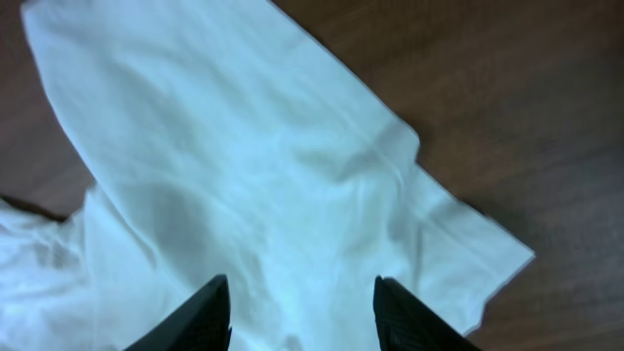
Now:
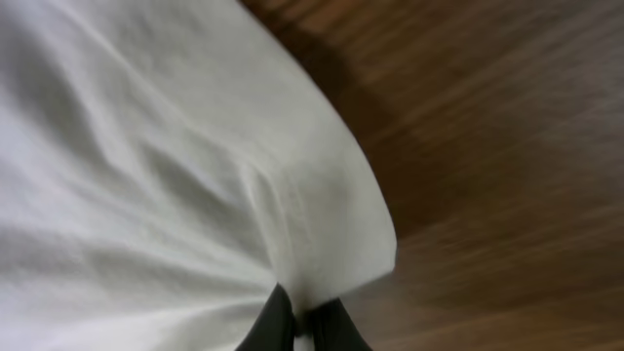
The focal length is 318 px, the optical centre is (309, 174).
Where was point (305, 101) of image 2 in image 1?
[383, 235]
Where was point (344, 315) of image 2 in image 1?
on the gripper
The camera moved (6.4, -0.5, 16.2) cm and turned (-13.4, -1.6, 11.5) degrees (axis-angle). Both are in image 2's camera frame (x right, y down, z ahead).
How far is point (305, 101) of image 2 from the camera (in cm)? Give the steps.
In image 1: (383, 235)
Lens distortion: small
Corrected for the turn = (383, 235) rotated by (13.4, 1.6, -11.5) degrees = (395, 144)
Parallax in x = 395 - 305 = 90 px
Pixels from centre = 395 - 309 = 86 px
Depth = (focal length * move right - pixels from centre * move ahead) / parallax = (318 * 6.4 - 86 * 16.2) / 90 = (2035.2 - 1393.2) / 90 = 642 / 90 = 7.1 cm
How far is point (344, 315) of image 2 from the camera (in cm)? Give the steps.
In image 1: it moves with the camera, so can't triangulate
Depth: about 6.8 cm
